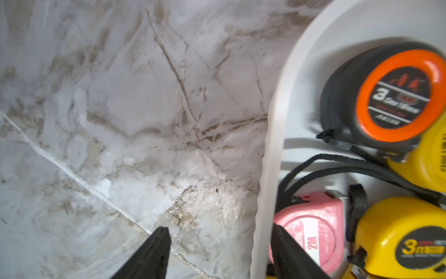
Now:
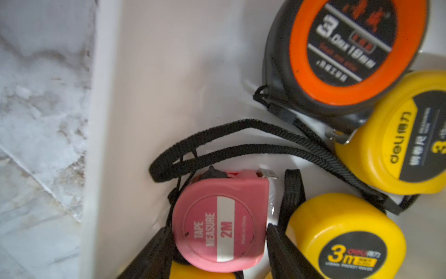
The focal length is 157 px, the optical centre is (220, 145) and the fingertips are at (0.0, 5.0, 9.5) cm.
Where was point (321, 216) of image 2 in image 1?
[390, 219]
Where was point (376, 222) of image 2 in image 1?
[439, 217]
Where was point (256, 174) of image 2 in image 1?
[328, 196]
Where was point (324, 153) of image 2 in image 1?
[380, 169]
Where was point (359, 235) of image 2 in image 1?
[427, 229]
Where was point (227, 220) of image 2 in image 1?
[312, 236]
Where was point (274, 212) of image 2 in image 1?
[345, 222]
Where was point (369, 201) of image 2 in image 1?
[425, 199]
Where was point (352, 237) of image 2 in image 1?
[420, 232]
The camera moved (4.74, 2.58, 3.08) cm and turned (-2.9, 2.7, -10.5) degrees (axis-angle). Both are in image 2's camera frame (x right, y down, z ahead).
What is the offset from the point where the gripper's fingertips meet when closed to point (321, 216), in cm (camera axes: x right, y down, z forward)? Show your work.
Match in image 1: (390, 219)
Lens distortion: small
Without the rotation = (390, 219) rotated by (2.9, -2.7, 10.5) degrees = (357, 233)
Shift in x = 357 − 321 = 36 px
Pixels from centre = 357 − 220 = 137 px
Depth = (focal length × move right − pixels from centre × move ahead) ÷ shift = (157 × 4.74 − 137 × 3.08) ÷ 36 = (744.18 − 421.96) ÷ 36 = 322.22 ÷ 36 = 9.0 cm
Right of the camera ≈ 5.8 cm
Down from the camera ≈ 3.8 cm
Offset = (right, down, depth) − fingertips = (5.8, 3.8, 9.0) − (0.0, 5.0, 9.5) = (5.8, -1.2, -0.5) cm
If I closed now, would that point be between the fingertips? no
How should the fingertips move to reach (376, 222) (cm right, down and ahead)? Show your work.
Match in image 1: (439, 217)
Lens distortion: small, but non-square pixels can throw off triangulation
Estimated depth ≈ 8.2 cm
Right of the camera ≈ 8.2 cm
Down from the camera ≈ 3.8 cm
Offset = (right, down, depth) − fingertips = (8.2, 3.8, 8.2) − (0.0, 5.0, 9.5) = (8.2, -1.2, -1.3) cm
If I closed now, would that point be between the fingertips? no
